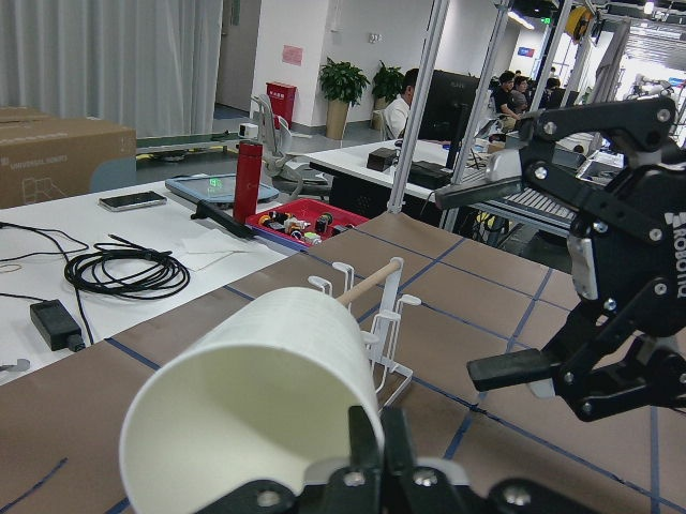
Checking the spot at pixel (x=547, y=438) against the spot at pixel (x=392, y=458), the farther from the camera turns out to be the spot at pixel (x=547, y=438).
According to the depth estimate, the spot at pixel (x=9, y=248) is 103.0 centimeters from the camera.
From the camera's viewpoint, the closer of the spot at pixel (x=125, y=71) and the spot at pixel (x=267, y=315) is the spot at pixel (x=267, y=315).
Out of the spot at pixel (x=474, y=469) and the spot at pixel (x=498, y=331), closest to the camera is the spot at pixel (x=474, y=469).
